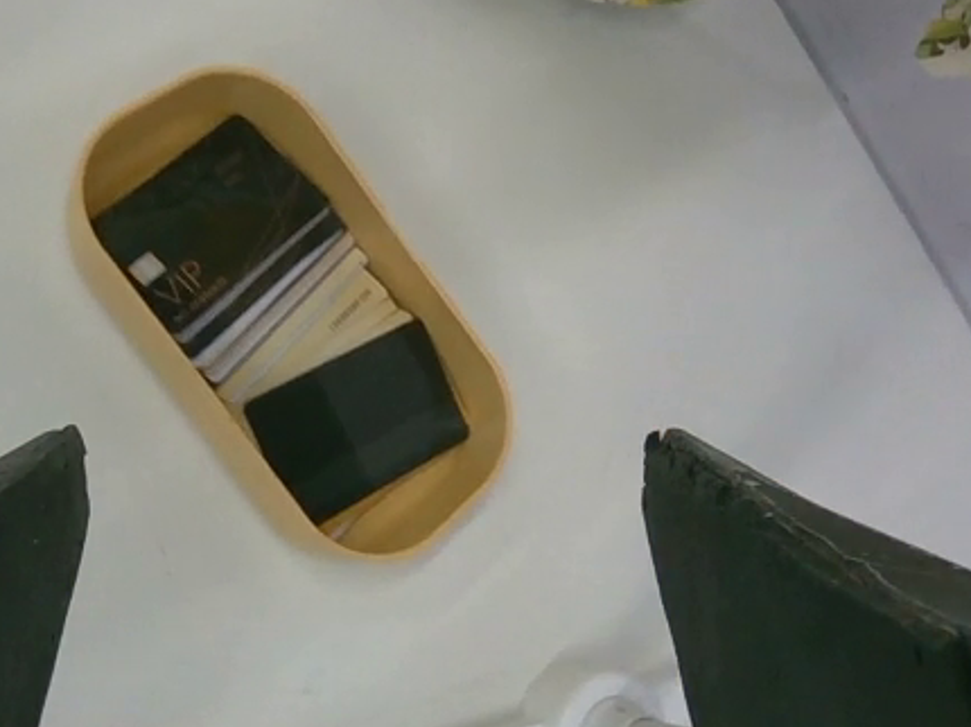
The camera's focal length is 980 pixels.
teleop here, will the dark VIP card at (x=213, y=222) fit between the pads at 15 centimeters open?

yes

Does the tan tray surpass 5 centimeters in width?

yes

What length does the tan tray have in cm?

19.0

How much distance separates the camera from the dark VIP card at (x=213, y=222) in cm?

36.5

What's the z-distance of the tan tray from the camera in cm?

37.1

